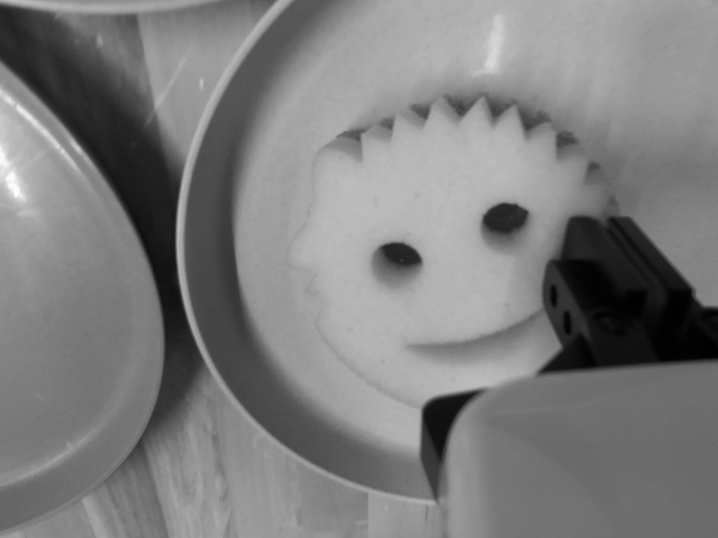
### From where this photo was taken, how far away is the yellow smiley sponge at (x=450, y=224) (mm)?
155

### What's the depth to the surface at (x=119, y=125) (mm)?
183

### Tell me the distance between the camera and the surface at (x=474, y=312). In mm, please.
165

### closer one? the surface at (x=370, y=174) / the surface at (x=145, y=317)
surface at (x=370, y=174)

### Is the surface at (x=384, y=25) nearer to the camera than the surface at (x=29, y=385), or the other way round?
surface at (x=384, y=25)

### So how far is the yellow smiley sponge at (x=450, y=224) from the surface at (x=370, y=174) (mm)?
28

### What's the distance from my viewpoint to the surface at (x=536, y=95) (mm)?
182

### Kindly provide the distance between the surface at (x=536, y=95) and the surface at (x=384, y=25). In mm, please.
58

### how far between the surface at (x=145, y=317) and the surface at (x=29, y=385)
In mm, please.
69

